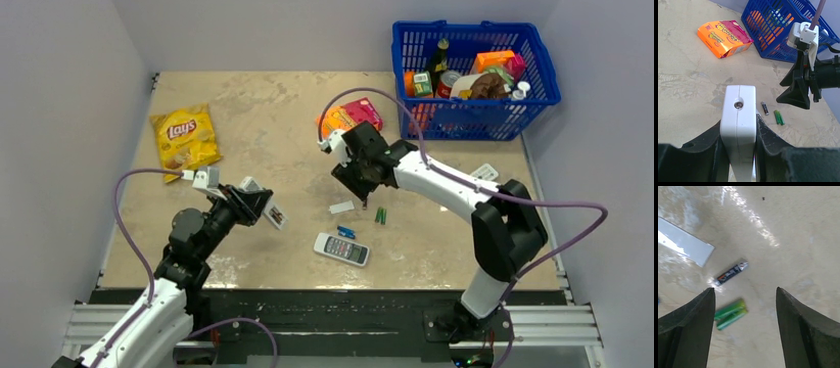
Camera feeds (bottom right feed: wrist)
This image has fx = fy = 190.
Sideways, where's the dark battery near column 731, row 273 compared to the fingertips?
Left by 16 millimetres
30 millimetres forward along the gripper axis — would that still leave it short of the dark battery near column 731, row 273?
1. No
2. Yes
2.
